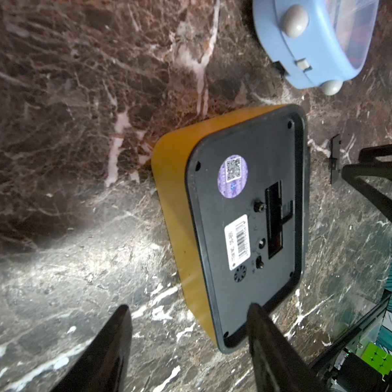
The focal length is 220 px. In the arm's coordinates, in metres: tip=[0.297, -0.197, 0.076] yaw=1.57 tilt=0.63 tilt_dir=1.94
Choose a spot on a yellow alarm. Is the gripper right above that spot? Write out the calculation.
Yellow alarm: pixel (246, 210)
Going straight down, the gripper lands at: (134, 253)
Offset right in the image: about 0.059 m
Offset up in the image: about 0.027 m
Image right, in the arm's axes = (cos(yaw), sin(yaw)) = (cos(1.57), sin(1.57)) = (0.001, 1.000)
Image up, in the arm's axes = (-sin(yaw), cos(yaw)) = (-1.000, 0.001)
Move = offset right * image right + offset up * image up = 0.059 * (0.001, 1.000) + 0.027 * (-1.000, 0.001) = (-0.027, 0.059) m
New position = tip + move = (0.297, -0.197) + (-0.027, 0.059) = (0.270, -0.138) m
Length of the move = sqrt((-0.027)^2 + 0.059^2) = 0.065 m
Lined up (within 0.02 m)? 0.065 >= 0.02, so no
